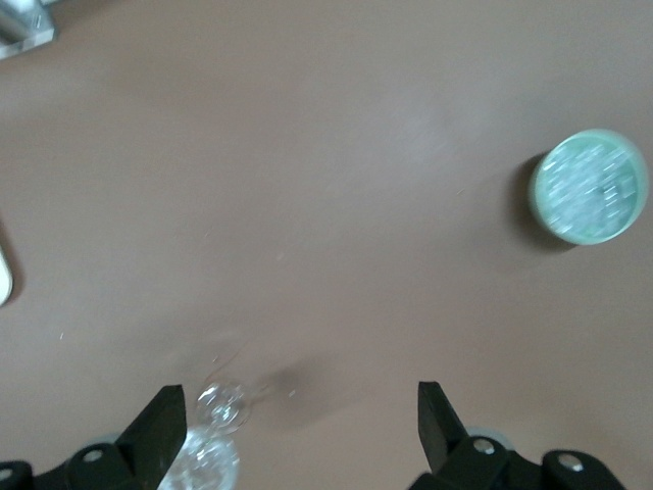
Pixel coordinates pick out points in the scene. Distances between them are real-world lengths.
(1) How much distance lies between the point at column 301, row 308 and the point at column 100, row 383, point to point?
Solution: About 273 millimeters.
(2) How much distance lies between the point at column 500, row 346 and the point at column 602, row 399, point to point?
Solution: About 170 millimeters.
(3) How much distance lies between the point at column 446, row 208 and the point at column 419, row 185, point to point?
Solution: About 47 millimeters.
